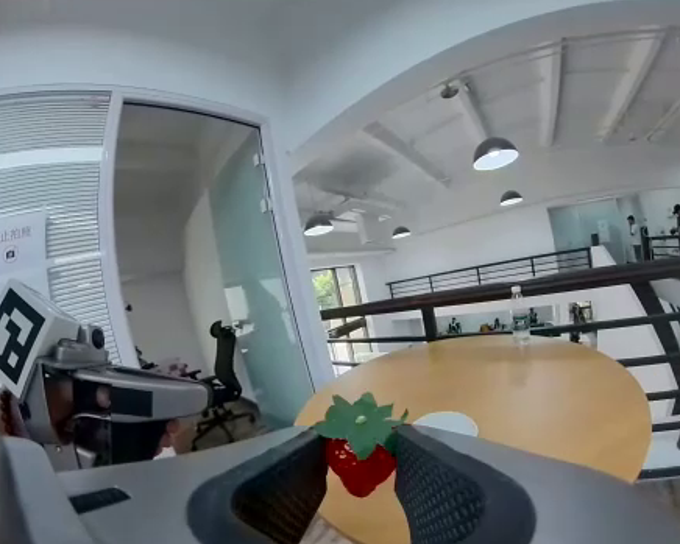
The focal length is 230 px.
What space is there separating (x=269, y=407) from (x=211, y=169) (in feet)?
7.266

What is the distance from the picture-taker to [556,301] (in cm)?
385.6

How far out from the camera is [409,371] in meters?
0.807

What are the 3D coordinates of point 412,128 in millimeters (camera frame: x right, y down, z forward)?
(1191, -2523, 3735)

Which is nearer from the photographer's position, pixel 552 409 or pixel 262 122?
pixel 552 409

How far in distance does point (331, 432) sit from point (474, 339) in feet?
3.554

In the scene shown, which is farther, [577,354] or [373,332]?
[373,332]

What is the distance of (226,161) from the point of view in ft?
6.272

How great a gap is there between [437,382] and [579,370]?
1.434ft

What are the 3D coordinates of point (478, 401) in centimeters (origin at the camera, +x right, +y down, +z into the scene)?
(35.3, 32.7, 48.4)

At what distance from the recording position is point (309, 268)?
1.597 metres

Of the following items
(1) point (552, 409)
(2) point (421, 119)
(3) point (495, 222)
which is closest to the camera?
(1) point (552, 409)

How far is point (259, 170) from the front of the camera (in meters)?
1.595

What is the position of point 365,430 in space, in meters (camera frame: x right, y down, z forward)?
(0.010, 0.071, 0.090)

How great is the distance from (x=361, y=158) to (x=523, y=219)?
169.33 inches

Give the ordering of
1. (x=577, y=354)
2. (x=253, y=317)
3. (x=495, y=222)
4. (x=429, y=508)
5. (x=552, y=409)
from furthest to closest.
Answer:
(x=495, y=222) → (x=253, y=317) → (x=577, y=354) → (x=552, y=409) → (x=429, y=508)

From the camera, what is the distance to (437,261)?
6591mm

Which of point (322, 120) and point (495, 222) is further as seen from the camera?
point (495, 222)

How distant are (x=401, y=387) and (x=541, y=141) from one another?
260.05 inches

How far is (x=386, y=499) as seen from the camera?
0.281 m

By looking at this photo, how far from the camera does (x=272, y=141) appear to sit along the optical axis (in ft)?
5.263

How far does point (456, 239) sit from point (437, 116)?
11.989 ft

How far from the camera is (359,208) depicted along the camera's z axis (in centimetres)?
502.2
